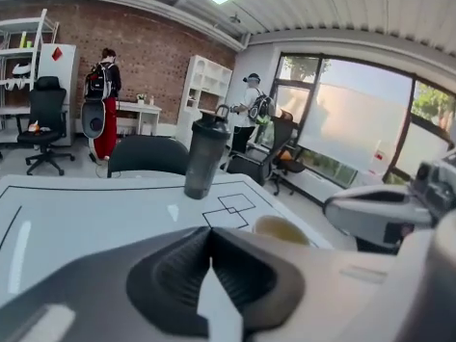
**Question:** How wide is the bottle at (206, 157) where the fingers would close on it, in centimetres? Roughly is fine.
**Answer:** approximately 8 centimetres

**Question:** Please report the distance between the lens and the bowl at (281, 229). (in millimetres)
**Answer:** approximately 279 millimetres

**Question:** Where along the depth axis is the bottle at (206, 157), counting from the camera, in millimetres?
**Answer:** approximately 328 millimetres

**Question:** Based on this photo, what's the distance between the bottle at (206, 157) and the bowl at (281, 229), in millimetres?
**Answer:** approximately 234 millimetres

